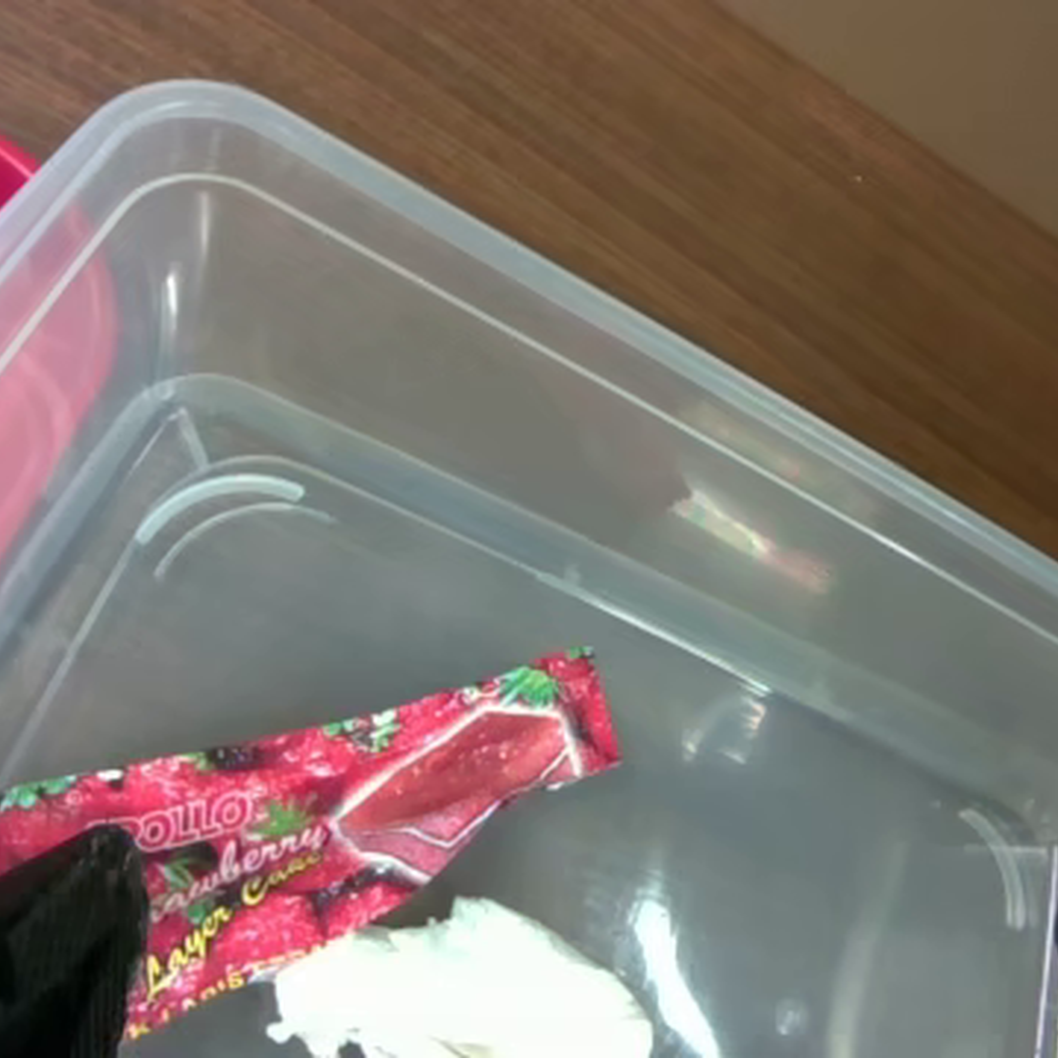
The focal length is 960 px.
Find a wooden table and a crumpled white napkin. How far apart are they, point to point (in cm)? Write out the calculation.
Wooden table: at (906, 271), depth: about 36.0 cm
Crumpled white napkin: at (454, 985), depth: about 19.2 cm
Gap in the image plane: about 23.8 cm
Depth gap = 36.0 - 19.2 = 16.8 cm
Distance = sqrt(gap in the image plane^2 + depth gap^2) = sqrt(23.8^2 + 16.8^2) = 29.1 cm
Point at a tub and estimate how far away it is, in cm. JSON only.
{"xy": [850, 504], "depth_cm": 18.7}
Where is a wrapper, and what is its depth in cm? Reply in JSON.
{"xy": [307, 780], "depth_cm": 19.8}
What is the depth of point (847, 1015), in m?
0.26
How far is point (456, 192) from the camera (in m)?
0.28
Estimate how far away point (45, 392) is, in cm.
16.1
